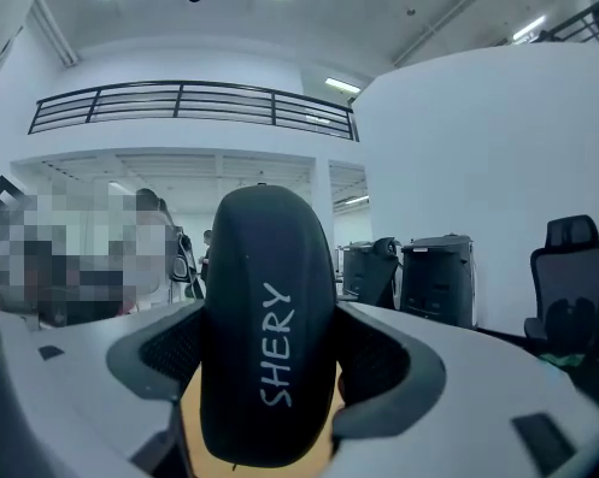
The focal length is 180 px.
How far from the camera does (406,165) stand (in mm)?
2166

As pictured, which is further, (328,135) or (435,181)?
(328,135)

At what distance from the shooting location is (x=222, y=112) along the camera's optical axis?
2133mm

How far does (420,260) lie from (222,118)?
2.997 metres

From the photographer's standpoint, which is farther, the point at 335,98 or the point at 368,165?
the point at 335,98

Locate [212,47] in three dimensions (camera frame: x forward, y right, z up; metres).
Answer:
(2.039, -1.538, 3.564)

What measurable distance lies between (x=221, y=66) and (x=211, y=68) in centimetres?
18.0

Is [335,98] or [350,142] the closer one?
[350,142]

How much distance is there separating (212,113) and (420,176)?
3001mm

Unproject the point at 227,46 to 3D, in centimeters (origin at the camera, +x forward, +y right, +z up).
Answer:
(211.5, -126.9, 361.2)

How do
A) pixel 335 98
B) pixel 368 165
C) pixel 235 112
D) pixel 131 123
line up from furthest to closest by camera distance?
pixel 335 98 > pixel 368 165 > pixel 235 112 > pixel 131 123

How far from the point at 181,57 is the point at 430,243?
4.502 m

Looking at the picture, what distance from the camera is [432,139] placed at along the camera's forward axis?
1769mm

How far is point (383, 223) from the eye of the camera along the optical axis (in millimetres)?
2636

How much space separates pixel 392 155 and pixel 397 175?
30.0 centimetres

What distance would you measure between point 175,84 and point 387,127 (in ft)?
10.900

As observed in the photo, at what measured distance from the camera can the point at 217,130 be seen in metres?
1.964

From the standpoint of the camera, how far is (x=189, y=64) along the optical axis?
1916 mm

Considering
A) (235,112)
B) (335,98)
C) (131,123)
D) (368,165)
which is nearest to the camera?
(131,123)

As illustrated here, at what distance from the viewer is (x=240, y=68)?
2300mm

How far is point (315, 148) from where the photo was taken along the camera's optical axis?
254.0 cm

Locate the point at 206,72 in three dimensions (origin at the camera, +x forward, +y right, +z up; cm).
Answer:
(205.7, -151.6, 279.4)

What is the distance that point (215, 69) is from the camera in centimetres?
211.4
